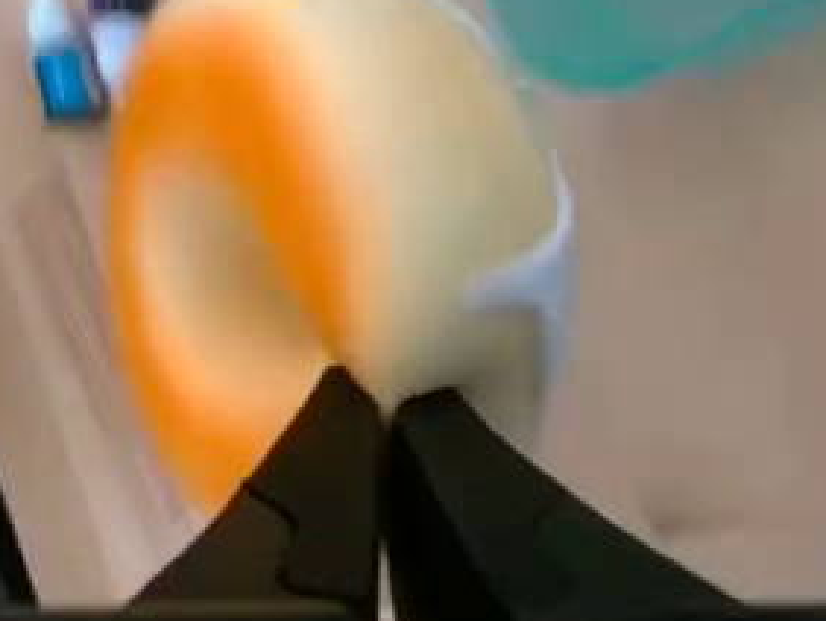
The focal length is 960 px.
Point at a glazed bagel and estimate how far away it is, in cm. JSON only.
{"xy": [341, 206], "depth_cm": 10.2}
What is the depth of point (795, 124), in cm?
20.3
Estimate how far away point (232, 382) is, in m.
0.123
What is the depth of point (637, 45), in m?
0.220
